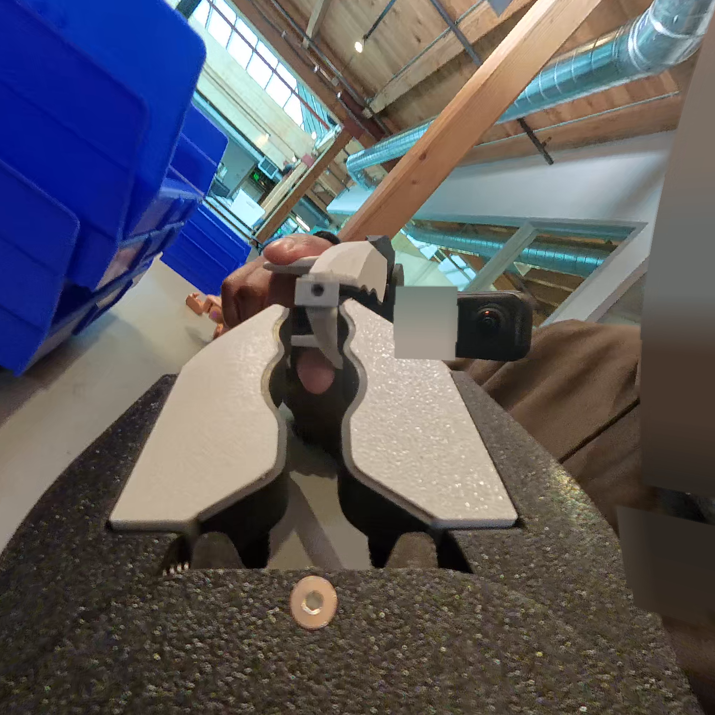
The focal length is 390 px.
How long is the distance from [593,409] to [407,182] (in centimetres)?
157.1

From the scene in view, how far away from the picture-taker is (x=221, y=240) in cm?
73.3

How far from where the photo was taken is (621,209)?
2.598 metres

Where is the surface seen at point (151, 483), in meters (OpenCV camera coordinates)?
(-0.037, 0.022, 0.067)

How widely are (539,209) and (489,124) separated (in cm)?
174.0

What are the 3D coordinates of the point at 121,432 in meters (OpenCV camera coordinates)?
(-0.048, 0.015, 0.075)

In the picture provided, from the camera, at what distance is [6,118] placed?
12.0 cm

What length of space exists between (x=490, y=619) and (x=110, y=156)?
0.172 meters

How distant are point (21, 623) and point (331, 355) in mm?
118

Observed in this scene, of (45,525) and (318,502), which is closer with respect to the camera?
(45,525)

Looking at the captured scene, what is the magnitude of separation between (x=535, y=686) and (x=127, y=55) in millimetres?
187

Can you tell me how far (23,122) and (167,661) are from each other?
170mm

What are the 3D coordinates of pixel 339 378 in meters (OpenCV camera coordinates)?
(-0.020, 0.019, 0.384)

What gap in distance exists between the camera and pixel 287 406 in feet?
1.361

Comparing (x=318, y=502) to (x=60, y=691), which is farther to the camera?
(x=318, y=502)

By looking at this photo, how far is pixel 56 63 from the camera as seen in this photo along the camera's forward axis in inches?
4.61

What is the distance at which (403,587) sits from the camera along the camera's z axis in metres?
0.054

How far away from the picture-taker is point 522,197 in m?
3.542

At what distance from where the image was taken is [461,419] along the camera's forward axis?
85mm

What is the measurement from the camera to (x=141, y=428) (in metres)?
0.076
